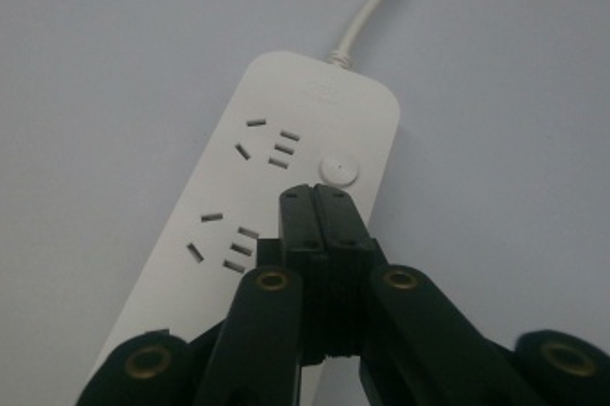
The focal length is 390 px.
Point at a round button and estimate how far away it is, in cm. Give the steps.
Position in the image: (339, 166)
Opposite edges: (320, 169), (357, 169)
Size in pixels = 357 − 320 = 37 px
Real size ≈ 1.4 cm
Distance = focal length × real size / size in pixels = 390 × 1.4 / 37 = 14.8 cm
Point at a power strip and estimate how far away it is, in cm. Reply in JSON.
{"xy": [304, 132], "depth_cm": 15.1}
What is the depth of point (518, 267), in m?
0.168
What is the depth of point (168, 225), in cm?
13.6
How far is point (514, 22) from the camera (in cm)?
21.9
